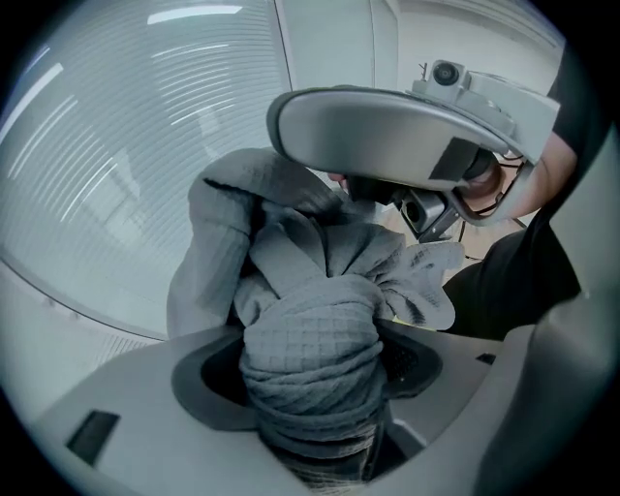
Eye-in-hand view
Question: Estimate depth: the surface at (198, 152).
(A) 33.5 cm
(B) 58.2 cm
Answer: A

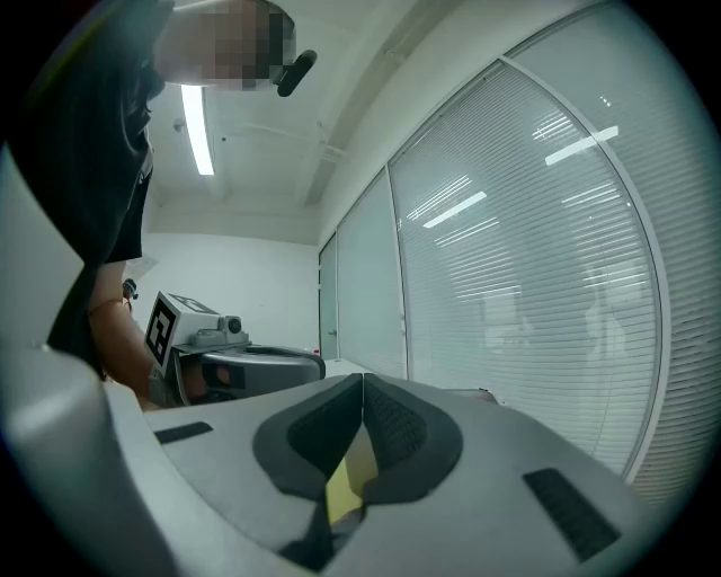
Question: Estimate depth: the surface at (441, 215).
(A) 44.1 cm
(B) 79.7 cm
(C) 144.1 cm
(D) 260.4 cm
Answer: B

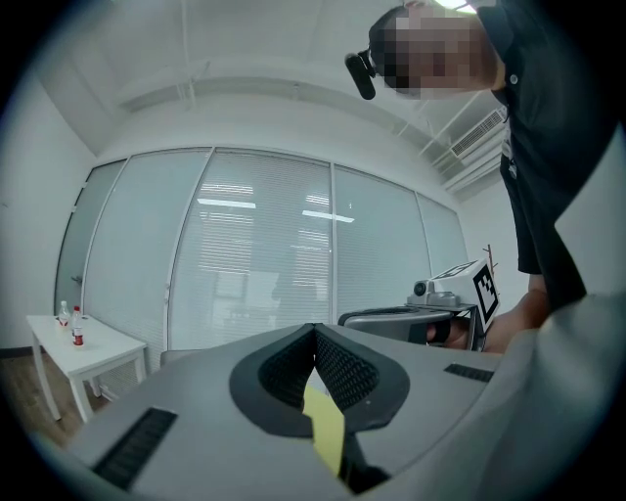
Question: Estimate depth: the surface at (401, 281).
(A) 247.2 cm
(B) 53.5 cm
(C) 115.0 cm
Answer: C

